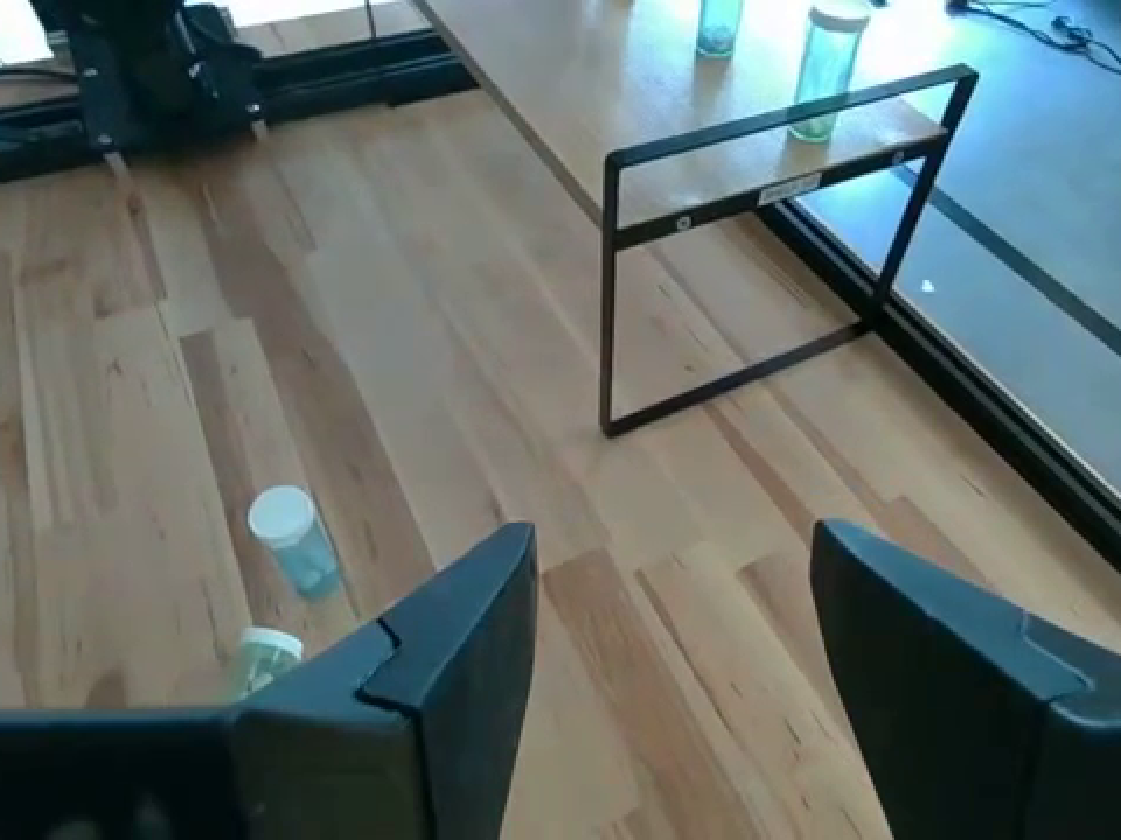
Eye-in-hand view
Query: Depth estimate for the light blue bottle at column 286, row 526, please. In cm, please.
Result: About 32.5 cm.
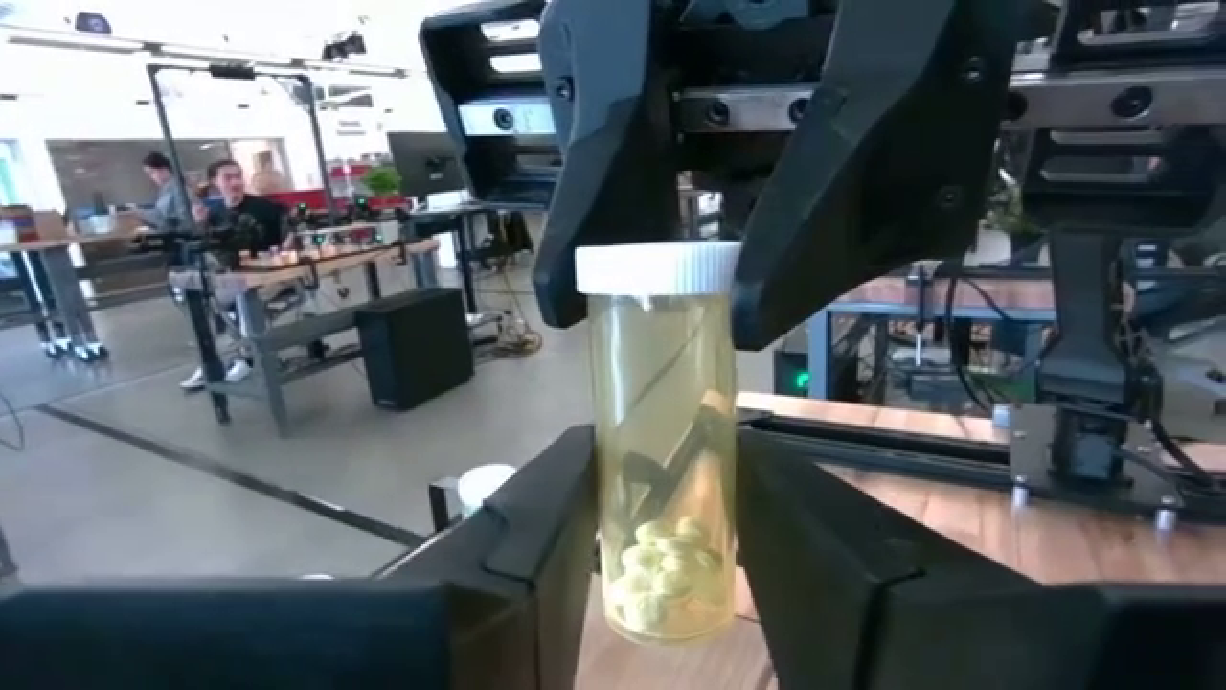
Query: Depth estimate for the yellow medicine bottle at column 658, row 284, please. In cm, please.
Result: About 8.9 cm.
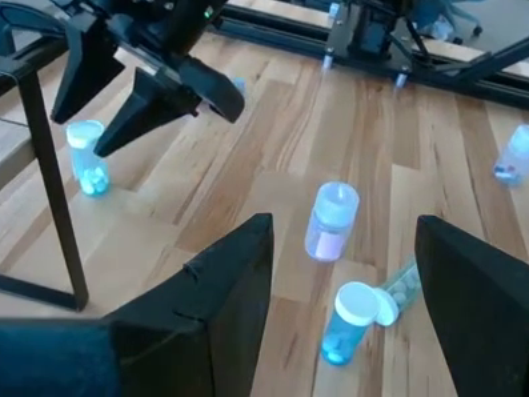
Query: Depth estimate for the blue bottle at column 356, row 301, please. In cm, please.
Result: About 25.7 cm.
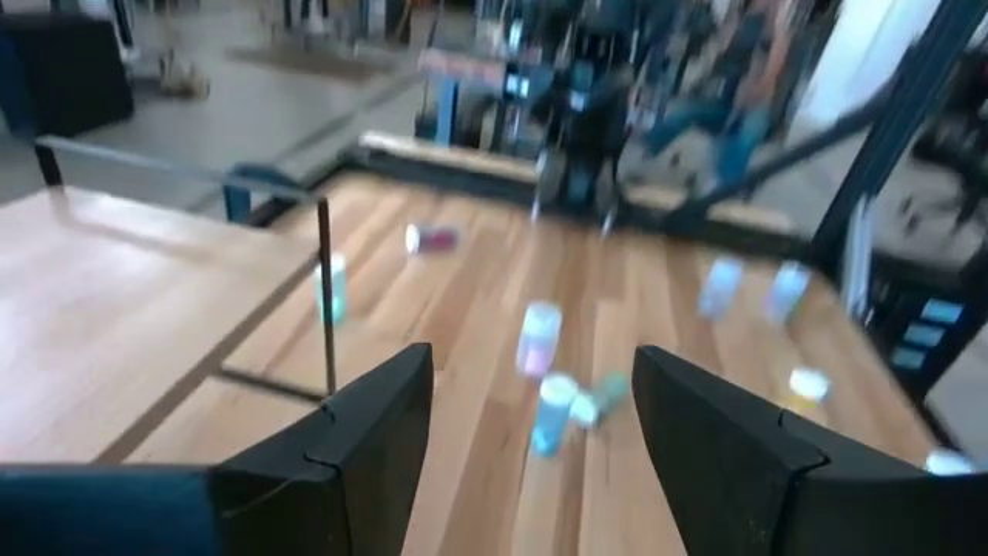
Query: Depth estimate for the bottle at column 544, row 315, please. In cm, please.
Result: About 43.6 cm.
